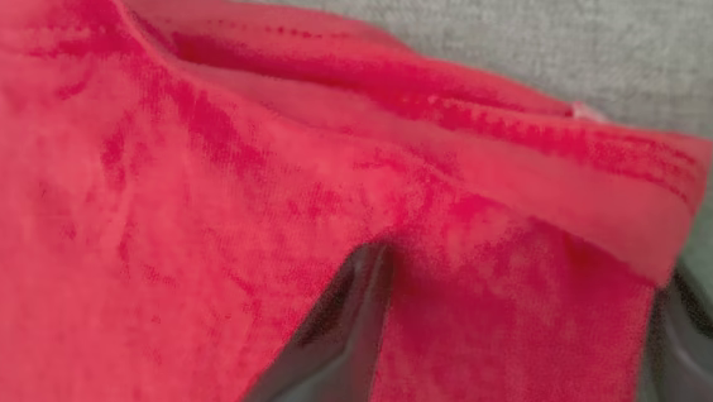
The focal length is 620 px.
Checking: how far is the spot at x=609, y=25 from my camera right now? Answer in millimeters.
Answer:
It's 85 millimeters away.
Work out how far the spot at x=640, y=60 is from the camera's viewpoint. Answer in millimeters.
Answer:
Looks like 83 millimeters.
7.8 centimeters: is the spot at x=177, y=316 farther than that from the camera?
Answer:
yep
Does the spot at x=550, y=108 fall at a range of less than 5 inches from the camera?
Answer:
yep
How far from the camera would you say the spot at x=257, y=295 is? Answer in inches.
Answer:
Around 4.5 inches.
